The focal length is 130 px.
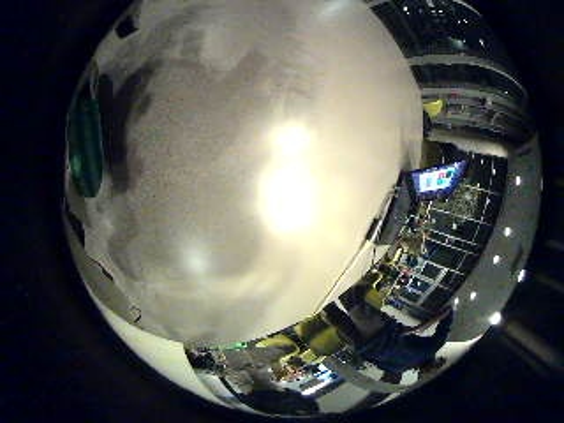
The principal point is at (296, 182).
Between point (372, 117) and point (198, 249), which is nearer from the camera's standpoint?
point (198, 249)

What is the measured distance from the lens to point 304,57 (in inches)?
4.87

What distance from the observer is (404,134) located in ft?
1.169

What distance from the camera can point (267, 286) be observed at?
0.483 ft

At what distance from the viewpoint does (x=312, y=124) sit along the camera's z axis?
0.484 ft

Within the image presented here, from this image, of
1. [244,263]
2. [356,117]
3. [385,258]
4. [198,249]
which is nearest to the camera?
[198,249]

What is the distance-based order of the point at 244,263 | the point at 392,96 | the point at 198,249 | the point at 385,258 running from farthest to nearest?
the point at 385,258 → the point at 392,96 → the point at 244,263 → the point at 198,249

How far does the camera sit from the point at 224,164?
103mm

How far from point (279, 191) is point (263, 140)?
2.14 inches

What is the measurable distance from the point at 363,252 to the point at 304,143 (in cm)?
35.4

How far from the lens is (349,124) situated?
0.609ft

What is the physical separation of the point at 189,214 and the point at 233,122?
88 mm

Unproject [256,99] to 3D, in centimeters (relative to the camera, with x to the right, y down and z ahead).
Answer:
(-3.9, -7.0, 10.8)

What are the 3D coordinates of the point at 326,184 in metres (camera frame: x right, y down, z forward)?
(0.038, 0.011, 0.176)

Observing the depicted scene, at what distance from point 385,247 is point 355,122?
56.5cm

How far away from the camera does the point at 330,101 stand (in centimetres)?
15.7

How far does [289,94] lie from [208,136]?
9.0 cm

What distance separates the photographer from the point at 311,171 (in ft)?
0.516

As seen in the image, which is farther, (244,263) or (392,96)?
(392,96)

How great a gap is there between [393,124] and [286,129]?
32.4cm

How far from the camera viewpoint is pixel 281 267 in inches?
6.11

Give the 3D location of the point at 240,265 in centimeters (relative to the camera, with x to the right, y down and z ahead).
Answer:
(-6.5, 10.0, 12.2)
